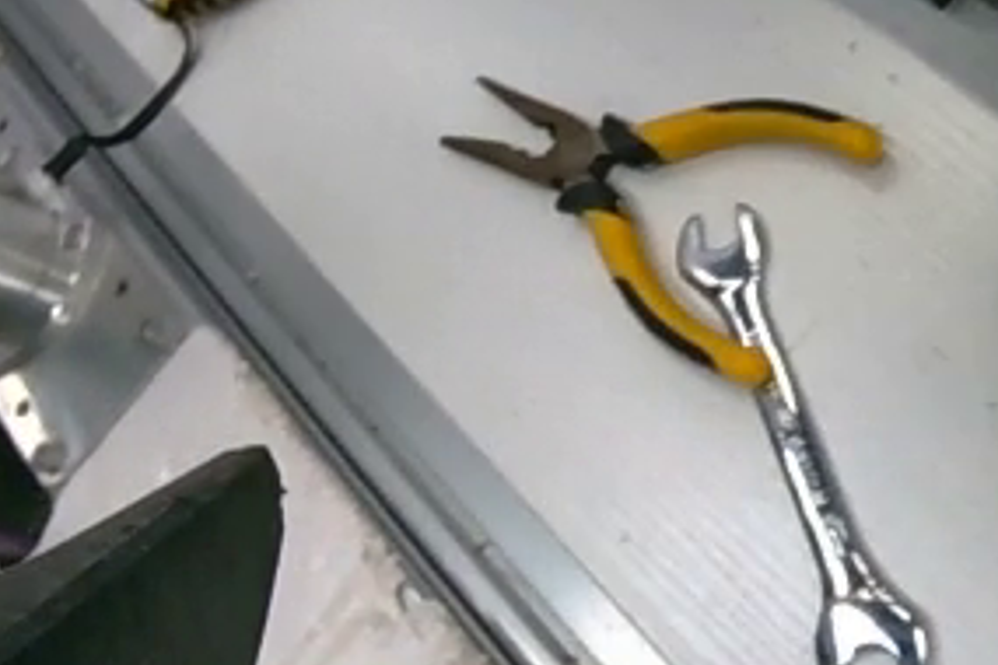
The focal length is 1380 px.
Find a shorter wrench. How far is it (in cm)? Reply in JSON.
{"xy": [863, 621], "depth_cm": 36.6}
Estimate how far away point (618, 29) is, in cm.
46.6
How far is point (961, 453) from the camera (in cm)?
37.2
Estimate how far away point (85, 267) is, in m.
0.521
